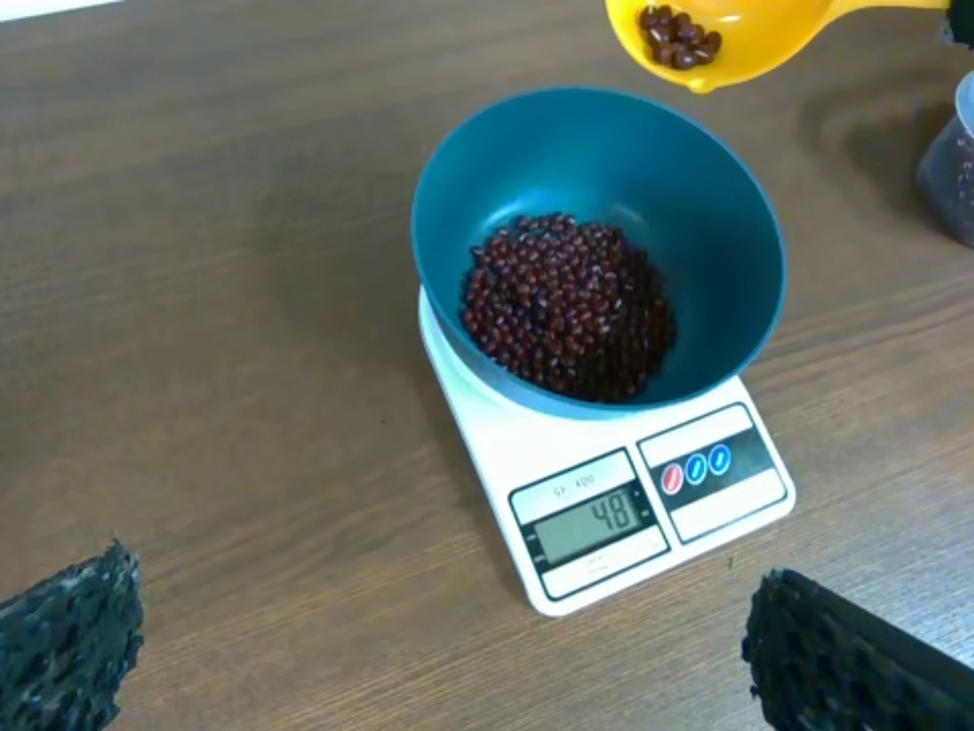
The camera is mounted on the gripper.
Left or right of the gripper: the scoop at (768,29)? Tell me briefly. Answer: The scoop at (768,29)? right.
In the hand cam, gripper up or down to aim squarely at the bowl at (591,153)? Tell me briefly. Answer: Should be up.
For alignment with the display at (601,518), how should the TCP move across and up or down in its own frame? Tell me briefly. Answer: Go 72 mm right and 139 mm down.
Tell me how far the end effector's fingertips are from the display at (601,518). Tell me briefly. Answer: 246 mm in a straight line.
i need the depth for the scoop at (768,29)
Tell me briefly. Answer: It's 193 mm away.
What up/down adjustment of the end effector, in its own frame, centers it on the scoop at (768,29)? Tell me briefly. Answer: Shift 77 mm up.
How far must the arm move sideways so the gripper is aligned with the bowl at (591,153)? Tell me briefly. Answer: Approximately 72 mm right.
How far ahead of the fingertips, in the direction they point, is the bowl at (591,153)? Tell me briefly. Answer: It's 296 mm.
